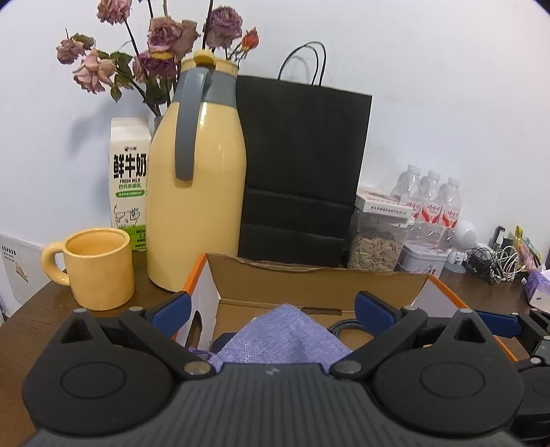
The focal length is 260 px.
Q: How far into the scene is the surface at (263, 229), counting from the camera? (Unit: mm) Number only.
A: 456
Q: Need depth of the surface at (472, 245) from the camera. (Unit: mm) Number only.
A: 522
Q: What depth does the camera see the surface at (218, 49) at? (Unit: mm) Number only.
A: 326
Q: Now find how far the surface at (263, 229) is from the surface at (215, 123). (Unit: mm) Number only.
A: 219
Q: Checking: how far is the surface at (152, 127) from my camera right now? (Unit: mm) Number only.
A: 393
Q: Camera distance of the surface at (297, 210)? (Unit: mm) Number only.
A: 446
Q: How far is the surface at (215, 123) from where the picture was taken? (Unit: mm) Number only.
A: 284
